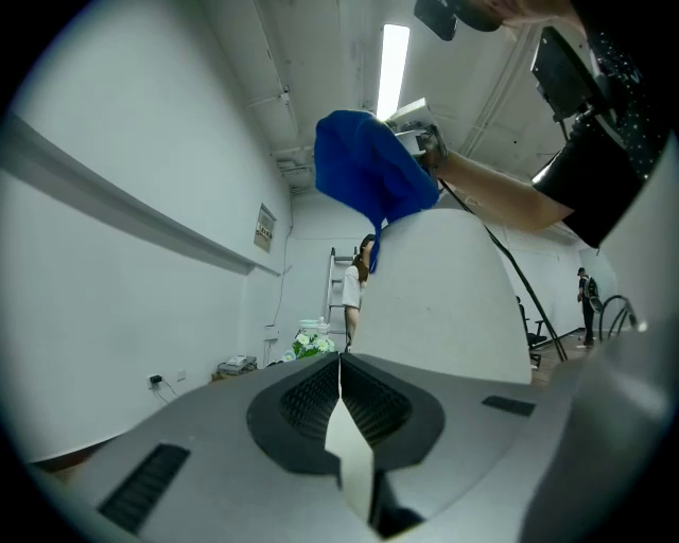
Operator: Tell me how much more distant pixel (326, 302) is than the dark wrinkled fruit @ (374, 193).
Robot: not in view
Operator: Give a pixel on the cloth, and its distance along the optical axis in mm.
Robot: (369, 175), 132mm
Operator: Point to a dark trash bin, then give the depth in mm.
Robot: no dark trash bin visible
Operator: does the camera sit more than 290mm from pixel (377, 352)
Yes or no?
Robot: no
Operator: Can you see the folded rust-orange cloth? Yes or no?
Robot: no
